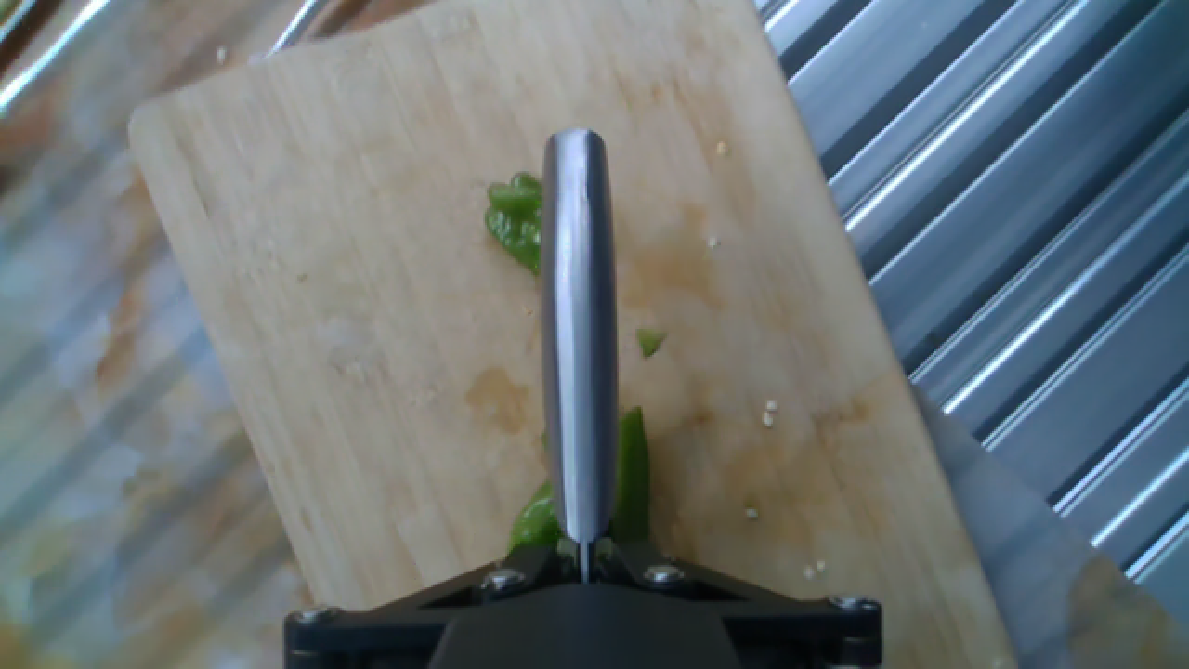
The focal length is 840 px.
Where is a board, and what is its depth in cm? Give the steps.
Pixel: (324, 158)
Edges: (278, 505), (859, 271)
Span in pixels = √((859 − 278)² + (505 − 271)²) = 626 px
Physical span ≈ 23.6 cm
Distance from the camera = focal length × physical span / span in pixels = 840 × 23.6 / 626 = 31.7 cm
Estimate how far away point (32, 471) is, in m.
0.333
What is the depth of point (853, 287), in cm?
31.7
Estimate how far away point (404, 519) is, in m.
0.317
